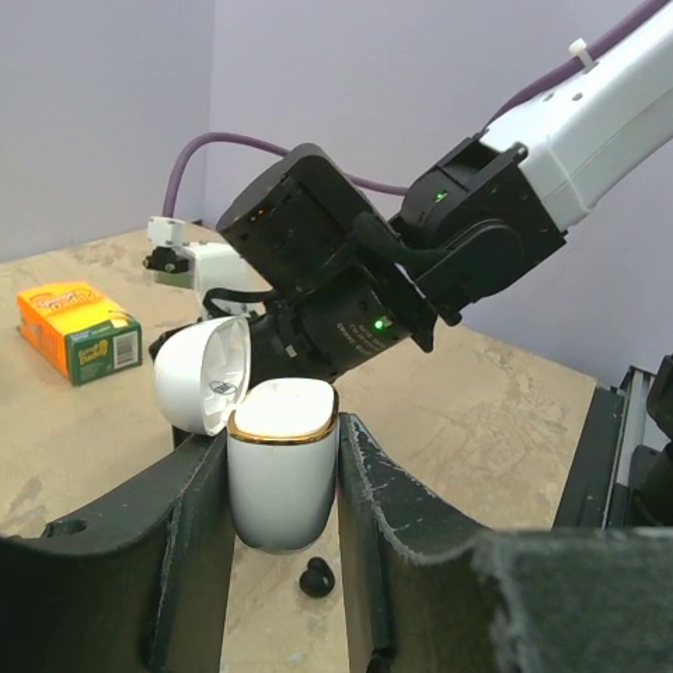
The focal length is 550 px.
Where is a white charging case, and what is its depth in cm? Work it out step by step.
Pixel: (279, 424)
Opposite edges: (200, 323), (324, 523)
Span in pixels = sqrt((324 - 200)**2 + (523 - 323)**2) = 235 px
Actual span ~ 5.0 cm
Distance = focal length * actual span / span in pixels = 550 * 5.0 / 235 = 11.7 cm
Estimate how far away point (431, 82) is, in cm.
70.8
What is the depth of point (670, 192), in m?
0.611
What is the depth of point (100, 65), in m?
0.716
